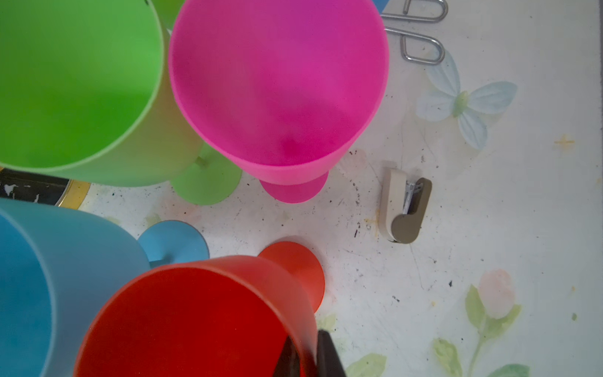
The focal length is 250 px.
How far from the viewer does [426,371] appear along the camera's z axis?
9.30 inches

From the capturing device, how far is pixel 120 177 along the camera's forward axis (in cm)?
11.3

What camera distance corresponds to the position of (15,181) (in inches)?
9.19

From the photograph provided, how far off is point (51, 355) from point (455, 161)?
0.320 meters

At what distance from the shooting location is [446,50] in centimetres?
28.5

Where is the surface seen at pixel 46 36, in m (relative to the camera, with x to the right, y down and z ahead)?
(-0.116, -0.065, 0.121)

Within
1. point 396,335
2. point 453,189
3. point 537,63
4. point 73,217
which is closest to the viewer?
point 73,217

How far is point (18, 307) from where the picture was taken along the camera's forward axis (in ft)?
0.432

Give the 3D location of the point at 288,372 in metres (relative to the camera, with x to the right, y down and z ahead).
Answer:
(-0.004, 0.050, 0.069)

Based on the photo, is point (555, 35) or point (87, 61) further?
point (555, 35)

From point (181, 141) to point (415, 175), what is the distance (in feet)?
0.746

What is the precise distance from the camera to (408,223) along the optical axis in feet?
0.754

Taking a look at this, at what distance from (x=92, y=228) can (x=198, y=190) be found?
137 mm

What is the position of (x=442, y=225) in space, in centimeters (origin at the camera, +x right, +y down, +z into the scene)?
(14.9, 3.7, 25.7)

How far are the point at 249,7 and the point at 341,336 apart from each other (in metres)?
0.254

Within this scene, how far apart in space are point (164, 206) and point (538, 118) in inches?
16.23

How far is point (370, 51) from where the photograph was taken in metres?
0.107

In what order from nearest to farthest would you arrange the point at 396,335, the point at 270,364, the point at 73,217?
the point at 73,217
the point at 270,364
the point at 396,335

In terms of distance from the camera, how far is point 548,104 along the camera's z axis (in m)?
0.279

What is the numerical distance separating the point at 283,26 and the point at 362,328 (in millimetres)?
245

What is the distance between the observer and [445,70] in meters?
0.281

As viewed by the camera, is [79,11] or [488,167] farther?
[488,167]

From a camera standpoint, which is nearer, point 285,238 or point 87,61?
point 87,61
